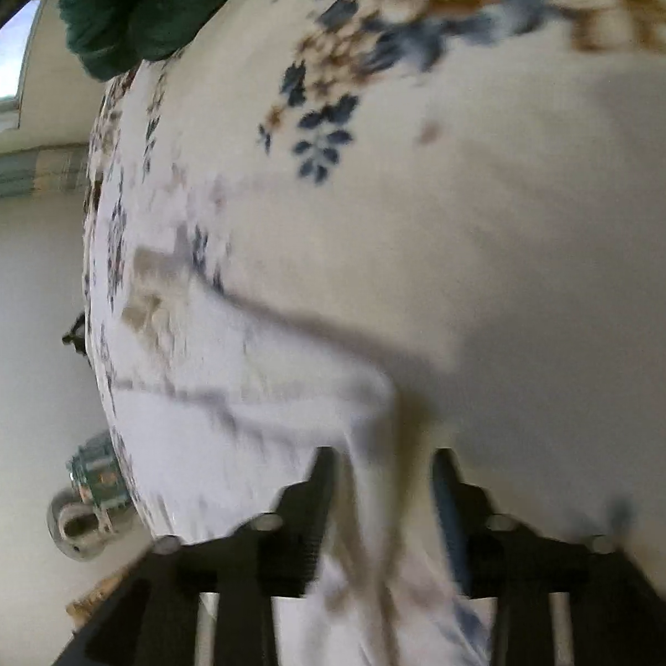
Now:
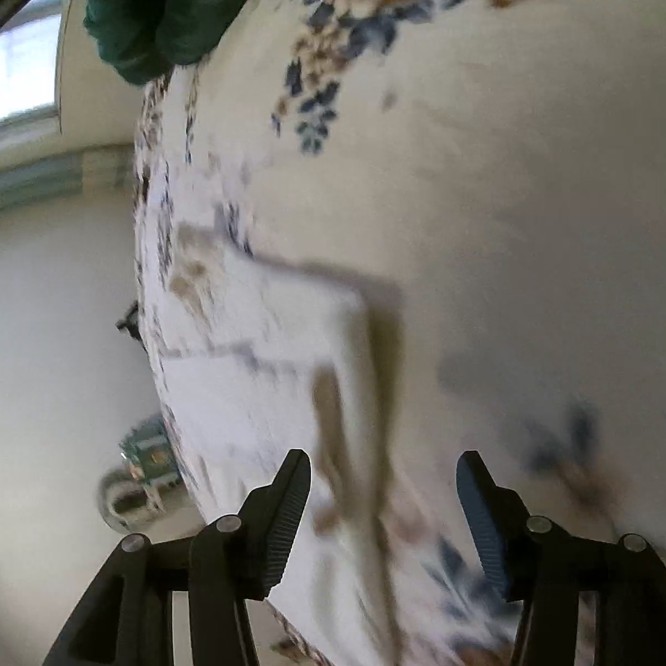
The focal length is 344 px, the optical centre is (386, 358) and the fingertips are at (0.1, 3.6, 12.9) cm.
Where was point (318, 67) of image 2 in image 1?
[329, 75]
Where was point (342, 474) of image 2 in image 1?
[354, 555]
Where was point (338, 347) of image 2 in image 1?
[355, 431]
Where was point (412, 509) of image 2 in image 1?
[427, 579]
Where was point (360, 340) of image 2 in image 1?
[385, 430]
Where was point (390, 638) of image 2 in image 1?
out of view
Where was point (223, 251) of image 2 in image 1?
[188, 283]
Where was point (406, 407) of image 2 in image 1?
[428, 490]
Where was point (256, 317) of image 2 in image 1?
[232, 367]
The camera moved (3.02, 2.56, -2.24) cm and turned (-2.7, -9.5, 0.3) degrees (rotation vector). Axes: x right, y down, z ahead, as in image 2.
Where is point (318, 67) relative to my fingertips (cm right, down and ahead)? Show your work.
In image 1: (329, 75)
Lens distortion: too large to triangulate
Estimated depth ≈ 14.4 cm
Right of the camera ≈ -4.0 cm
Down from the camera ≈ -17.1 cm
From the fingertips = (right, down, depth) - fingertips = (-4.0, -17.1, 14.4) - (0.1, 3.6, 12.9) = (-4.1, -20.7, 1.5) cm
Between the fingers? no
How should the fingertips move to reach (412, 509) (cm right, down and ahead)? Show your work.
In image 1: (427, 579)
Lens distortion: large, but it mostly cancels out here
Corrected for the turn = (427, 579) rotated by (2.7, 9.5, -0.3) degrees = (486, 563)
Disparity in x = 486 - 412 = 74 px
Pixels from centre = 486 - 386 = 100 px
Depth = (focal length · move right - pixels from centre · move ahead) / disparity = (344 · 3.02 - 100 · (-2.24)) / 74 = (1038.88 - (-224)) / 74 = 1262.88 / 74 = 17.1 cm
Right of the camera ≈ 1.4 cm
Down from the camera ≈ 8.0 cm
From the fingertips = (right, down, depth) - fingertips = (1.4, 8.0, 17.1) - (0.1, 3.6, 12.9) = (1.3, 4.4, 4.2) cm
Between the fingers? no
